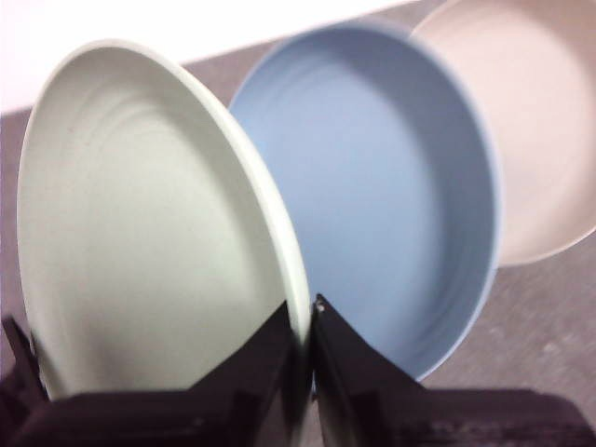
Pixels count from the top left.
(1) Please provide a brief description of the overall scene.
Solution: Three shallow dishes in pale green, blue and pale pink are arranged from left to right above a grey-brown surface. The pale green dish is tilted and closest to the camera, with its rim at the dark gripper fingers along the bottom of the view. A bright white area is visible at the upper left.
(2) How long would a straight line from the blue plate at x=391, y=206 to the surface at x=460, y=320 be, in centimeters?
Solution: approximately 7.2 cm
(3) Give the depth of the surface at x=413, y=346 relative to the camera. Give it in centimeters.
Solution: approximately 22.0 cm
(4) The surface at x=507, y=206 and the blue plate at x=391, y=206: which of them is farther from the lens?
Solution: the surface at x=507, y=206
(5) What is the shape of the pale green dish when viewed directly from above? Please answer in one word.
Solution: Round
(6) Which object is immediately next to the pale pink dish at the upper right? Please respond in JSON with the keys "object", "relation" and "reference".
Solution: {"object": "blue dish", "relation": "next to", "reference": "pale pink dish"}
